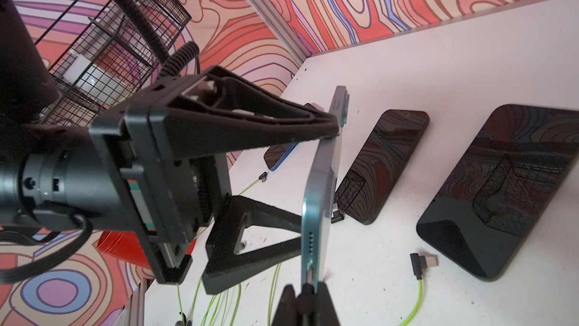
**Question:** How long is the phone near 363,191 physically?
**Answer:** Best guess, 150 mm.

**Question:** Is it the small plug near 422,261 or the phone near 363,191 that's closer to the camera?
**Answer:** Pretty sure it's the small plug.

